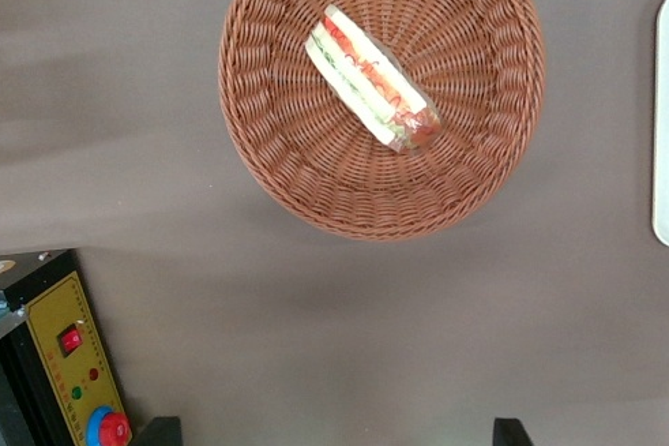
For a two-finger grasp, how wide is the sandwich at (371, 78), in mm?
53 millimeters
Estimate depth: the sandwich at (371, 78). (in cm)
43.2 centimeters
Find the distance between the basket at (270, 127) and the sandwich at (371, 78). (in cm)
13.7 centimeters
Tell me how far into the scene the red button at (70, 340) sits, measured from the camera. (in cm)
56.2 centimeters
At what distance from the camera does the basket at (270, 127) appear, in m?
0.522 meters
